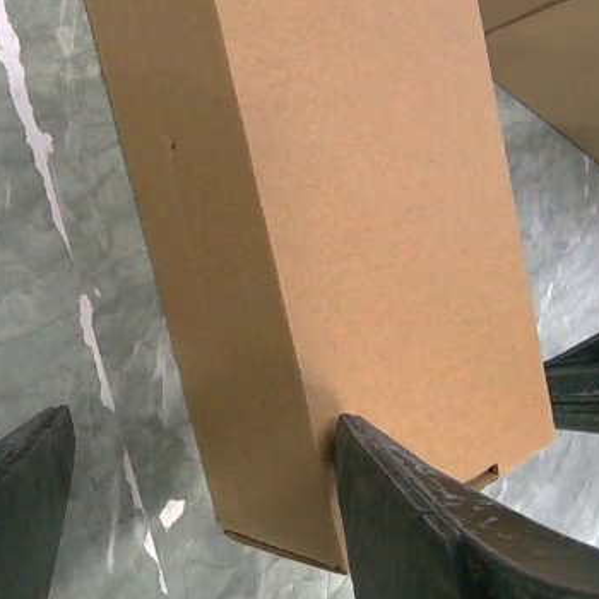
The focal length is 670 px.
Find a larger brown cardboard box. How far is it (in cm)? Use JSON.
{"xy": [296, 74], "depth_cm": 15.0}
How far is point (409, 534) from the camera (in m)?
0.10
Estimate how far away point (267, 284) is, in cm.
14.6
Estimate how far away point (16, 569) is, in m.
0.11
